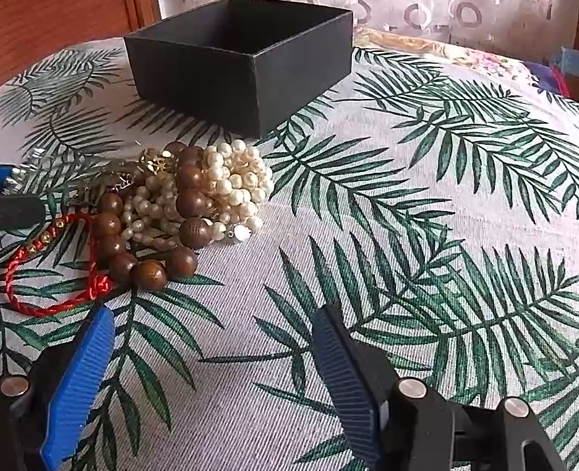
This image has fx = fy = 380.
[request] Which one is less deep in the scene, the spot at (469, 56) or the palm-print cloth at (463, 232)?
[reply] the palm-print cloth at (463, 232)
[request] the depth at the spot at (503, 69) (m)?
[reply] 1.061 m
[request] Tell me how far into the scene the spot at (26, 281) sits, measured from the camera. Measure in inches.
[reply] 6.1 in
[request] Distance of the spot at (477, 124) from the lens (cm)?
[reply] 24.9 cm
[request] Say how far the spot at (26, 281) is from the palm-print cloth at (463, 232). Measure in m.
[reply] 0.217 m
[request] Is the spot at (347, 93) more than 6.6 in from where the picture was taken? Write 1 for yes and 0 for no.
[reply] 1
